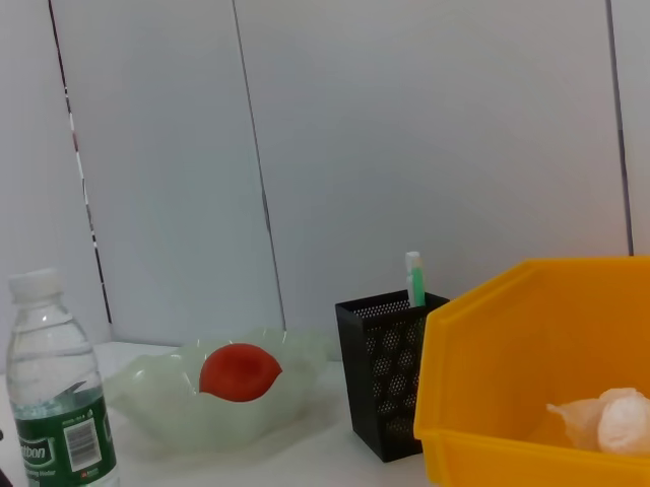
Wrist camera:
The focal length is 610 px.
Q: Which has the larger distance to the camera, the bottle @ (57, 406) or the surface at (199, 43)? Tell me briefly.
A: I think the surface at (199, 43).
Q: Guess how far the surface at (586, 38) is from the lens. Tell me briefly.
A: About 49.2 centimeters.
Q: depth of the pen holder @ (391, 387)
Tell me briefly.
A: I'd say 45.3 centimeters.
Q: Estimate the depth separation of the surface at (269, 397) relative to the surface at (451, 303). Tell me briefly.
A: 9.5 centimeters more distance.
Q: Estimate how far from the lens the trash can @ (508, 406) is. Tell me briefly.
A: 44.0 centimeters.
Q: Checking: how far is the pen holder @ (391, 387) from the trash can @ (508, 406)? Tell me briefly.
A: 8.3 centimeters or so.
